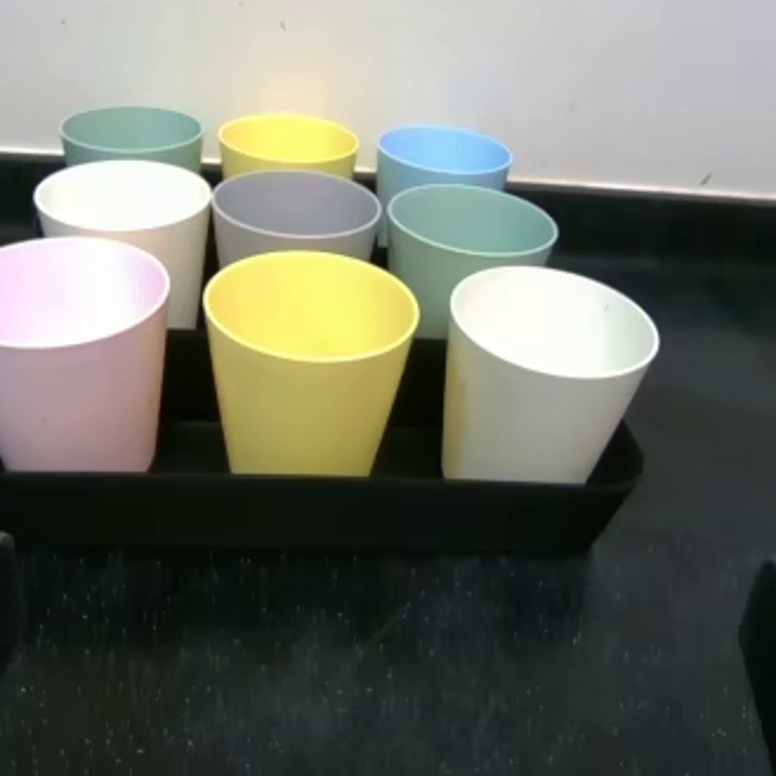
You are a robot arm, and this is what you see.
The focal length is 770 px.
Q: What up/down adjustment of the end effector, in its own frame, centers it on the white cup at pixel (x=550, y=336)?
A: 0.057 meters down
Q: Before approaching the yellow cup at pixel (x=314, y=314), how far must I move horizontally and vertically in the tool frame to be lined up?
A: 0.024 meters left; 0.047 meters down
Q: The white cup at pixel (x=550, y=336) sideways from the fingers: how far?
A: 0.070 meters right
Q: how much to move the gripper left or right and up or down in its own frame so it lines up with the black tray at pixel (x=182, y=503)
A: 0.064 meters left; 0.090 meters down
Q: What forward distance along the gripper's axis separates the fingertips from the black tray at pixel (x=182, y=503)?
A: 0.139 meters
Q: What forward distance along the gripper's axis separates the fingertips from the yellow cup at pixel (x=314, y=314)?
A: 0.204 meters
